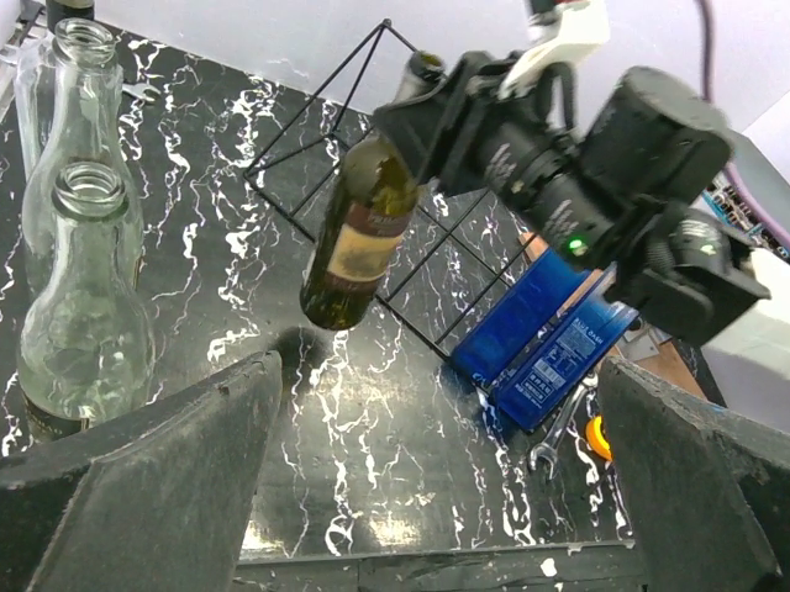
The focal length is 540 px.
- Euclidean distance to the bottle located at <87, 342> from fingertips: 27.8 cm
